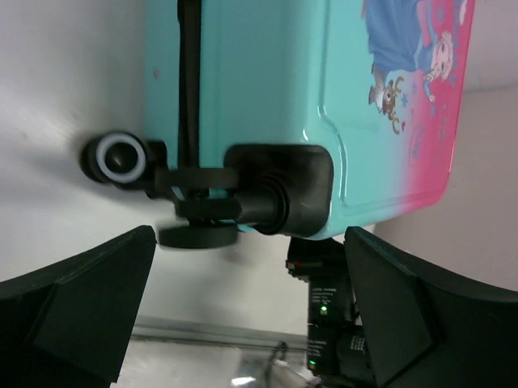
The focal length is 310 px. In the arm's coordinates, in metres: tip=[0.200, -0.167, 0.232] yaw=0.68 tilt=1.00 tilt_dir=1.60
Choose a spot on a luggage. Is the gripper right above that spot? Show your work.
Luggage: at (303, 116)
Where the gripper would land: (203, 221)
Gap right in the picture ≈ 0.055 m
Gap up in the picture ≈ 0.058 m
Picture right, in the arm's axes = (cos(yaw), sin(yaw)) = (cos(0.68), sin(0.68)) = (0.778, 0.629)
Picture up, in the arm's axes = (-sin(yaw), cos(yaw)) = (-0.629, 0.778)
Move = gap right × picture right + gap up × picture up = 0.055 × (0.778, 0.629) + 0.058 × (-0.629, 0.778) = (0.006, 0.080) m
Target = tip + move = (0.200, -0.167) + (0.006, 0.080) = (0.206, -0.087) m
Distance to move = √(0.006² + 0.080²) = 0.080 m
Lined up (within 0.02 m)? 0.080 ≥ 0.02, so no
